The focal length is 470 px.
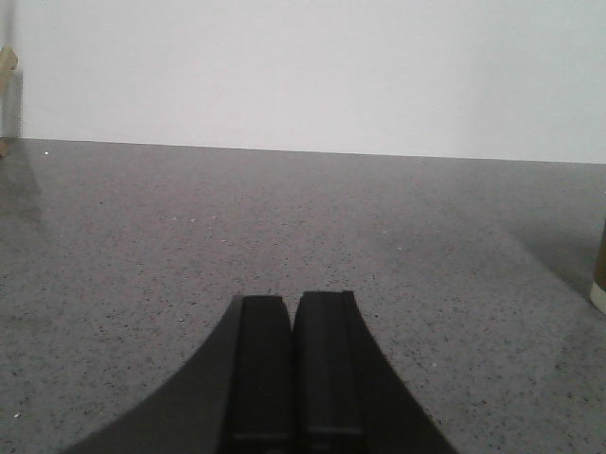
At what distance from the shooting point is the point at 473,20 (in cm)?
64.7

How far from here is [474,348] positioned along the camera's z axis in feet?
0.963

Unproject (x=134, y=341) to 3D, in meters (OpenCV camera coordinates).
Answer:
(-0.092, 0.080, 0.280)

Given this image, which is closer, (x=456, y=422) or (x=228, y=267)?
(x=456, y=422)

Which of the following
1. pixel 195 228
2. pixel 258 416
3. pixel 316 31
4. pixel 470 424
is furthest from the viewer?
pixel 316 31

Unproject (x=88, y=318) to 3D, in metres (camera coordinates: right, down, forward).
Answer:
(-0.127, 0.070, 0.297)

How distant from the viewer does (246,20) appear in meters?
0.632

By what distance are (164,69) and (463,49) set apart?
419 mm

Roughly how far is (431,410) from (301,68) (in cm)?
51.7

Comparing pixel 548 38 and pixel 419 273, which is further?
pixel 548 38

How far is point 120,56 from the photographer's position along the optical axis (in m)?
0.640

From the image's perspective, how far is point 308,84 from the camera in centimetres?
66.9

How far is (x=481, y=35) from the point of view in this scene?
2.149 ft

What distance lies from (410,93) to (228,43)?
26.8 centimetres

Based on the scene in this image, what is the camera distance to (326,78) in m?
0.667

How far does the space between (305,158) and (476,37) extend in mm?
291

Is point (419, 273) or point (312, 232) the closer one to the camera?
point (419, 273)

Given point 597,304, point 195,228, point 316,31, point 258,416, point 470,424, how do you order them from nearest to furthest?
point 258,416
point 470,424
point 597,304
point 195,228
point 316,31

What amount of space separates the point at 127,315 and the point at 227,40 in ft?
1.480

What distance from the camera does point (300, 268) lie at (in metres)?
0.373

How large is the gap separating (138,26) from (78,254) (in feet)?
1.255

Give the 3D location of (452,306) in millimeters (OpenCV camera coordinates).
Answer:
(115, 71, 336)

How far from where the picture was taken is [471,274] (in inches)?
15.02
